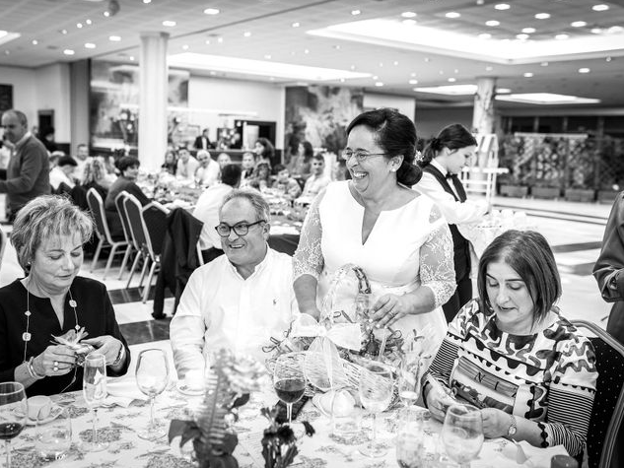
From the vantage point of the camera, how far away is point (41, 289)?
219 cm

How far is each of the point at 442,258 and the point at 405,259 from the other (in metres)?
0.16

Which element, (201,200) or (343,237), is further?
(201,200)

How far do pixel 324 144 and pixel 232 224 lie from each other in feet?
72.3

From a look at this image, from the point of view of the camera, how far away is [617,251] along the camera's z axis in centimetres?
254

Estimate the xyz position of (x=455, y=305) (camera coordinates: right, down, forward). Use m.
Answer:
(0.94, 0.47, 4.00)

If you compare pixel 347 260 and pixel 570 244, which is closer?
pixel 347 260

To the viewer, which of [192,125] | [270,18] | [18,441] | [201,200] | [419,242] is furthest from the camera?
[192,125]

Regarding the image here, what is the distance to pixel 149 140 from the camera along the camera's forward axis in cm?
1339

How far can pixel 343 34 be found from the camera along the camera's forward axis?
12802 millimetres

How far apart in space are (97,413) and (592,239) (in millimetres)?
11631

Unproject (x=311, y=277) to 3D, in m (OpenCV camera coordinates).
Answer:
(0.00, 0.18, 2.60)

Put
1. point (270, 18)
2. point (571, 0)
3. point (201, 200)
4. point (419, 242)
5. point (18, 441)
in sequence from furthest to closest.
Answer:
point (270, 18)
point (571, 0)
point (201, 200)
point (419, 242)
point (18, 441)

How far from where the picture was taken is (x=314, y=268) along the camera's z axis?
2.64 meters

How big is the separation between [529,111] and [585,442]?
1185 inches

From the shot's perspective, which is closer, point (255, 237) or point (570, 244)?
point (255, 237)

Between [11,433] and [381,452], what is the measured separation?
912 mm

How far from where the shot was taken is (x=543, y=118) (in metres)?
29.6

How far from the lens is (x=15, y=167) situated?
6.19 metres

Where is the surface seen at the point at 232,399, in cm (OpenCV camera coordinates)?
(-16, 33, 124)

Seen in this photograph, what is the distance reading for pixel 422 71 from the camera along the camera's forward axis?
17.7m

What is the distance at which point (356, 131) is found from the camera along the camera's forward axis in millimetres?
2443

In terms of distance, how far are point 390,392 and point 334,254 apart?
3.21 feet
